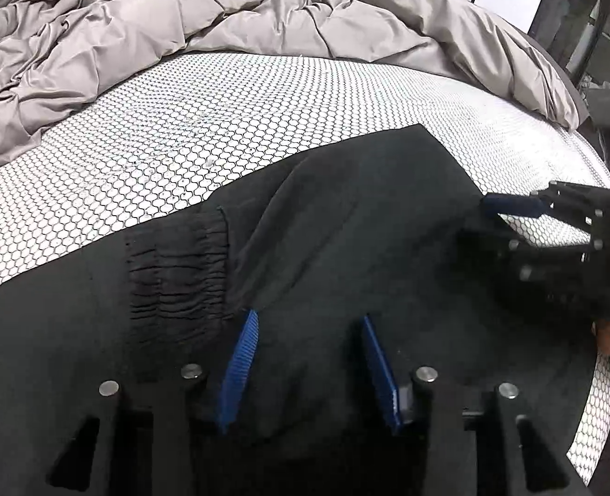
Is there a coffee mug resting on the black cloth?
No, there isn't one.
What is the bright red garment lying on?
The garment is black, not red, and it lies on a white surface with a dark net-like pattern.
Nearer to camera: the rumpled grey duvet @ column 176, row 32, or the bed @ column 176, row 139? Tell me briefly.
The closer one is the bed.
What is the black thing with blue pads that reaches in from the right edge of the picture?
Another robot gripper
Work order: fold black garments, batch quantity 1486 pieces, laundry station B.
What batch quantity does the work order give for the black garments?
The work order gives a batch quantity of 1486 pieces.
